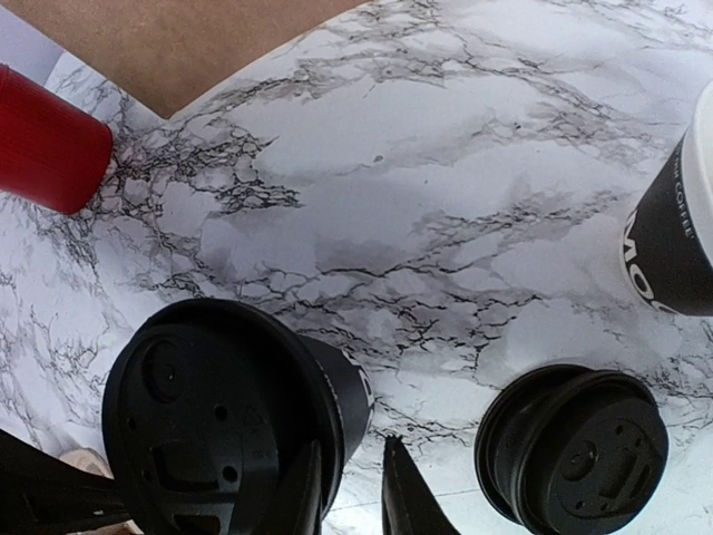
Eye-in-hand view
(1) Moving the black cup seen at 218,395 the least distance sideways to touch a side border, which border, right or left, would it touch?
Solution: left
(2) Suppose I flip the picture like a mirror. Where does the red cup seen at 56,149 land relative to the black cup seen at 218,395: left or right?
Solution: right
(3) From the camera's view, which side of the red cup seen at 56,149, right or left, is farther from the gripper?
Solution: left
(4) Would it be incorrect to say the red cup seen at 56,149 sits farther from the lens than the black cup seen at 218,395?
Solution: no
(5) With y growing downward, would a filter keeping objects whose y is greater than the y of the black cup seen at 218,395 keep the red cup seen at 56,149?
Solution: no
